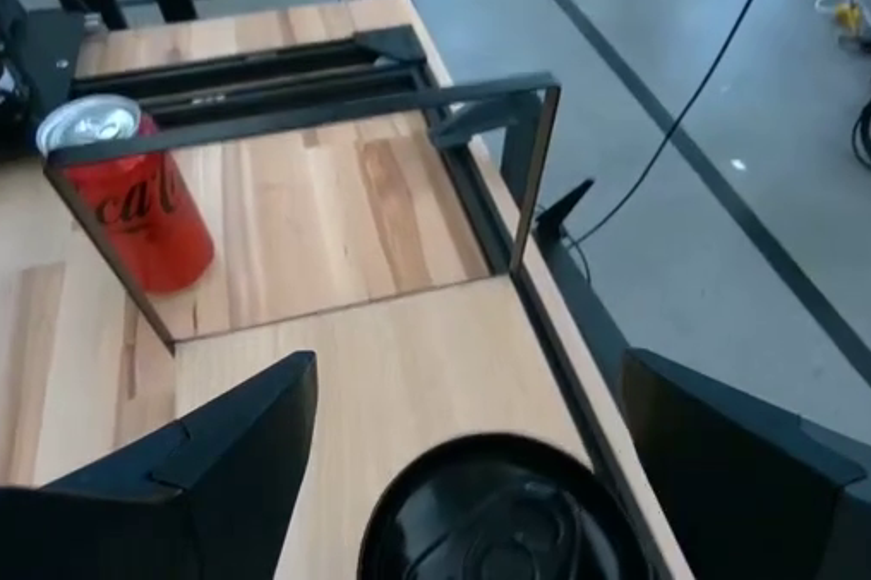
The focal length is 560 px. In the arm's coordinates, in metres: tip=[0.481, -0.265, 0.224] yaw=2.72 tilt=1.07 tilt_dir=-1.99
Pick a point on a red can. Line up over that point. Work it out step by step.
Red can: at (119, 186)
Going straight down, the gripper lands at: (469, 415)
Offset right in the image ≈ -0.177 m
Offset up in the image ≈ 0.176 m
Image right, in the arm's axes = (cos(yaw), sin(yaw)) = (cos(2.72), sin(2.72)) = (-0.912, 0.409)
Image up, in the arm's axes = (-sin(yaw), cos(yaw)) = (-0.409, -0.912)
Move = offset right · image right + offset up · image up = -0.177 · (-0.912, 0.409) + 0.176 · (-0.409, -0.912) = (0.089, -0.233) m
New position = tip + move = (0.481, -0.265) + (0.089, -0.233) = (0.570, -0.498) m
Length of the move = √(0.089² + (-0.233)²) = 0.249 m
Already lined up (within 0.02 m)? 0.249 ≥ 0.02, so no
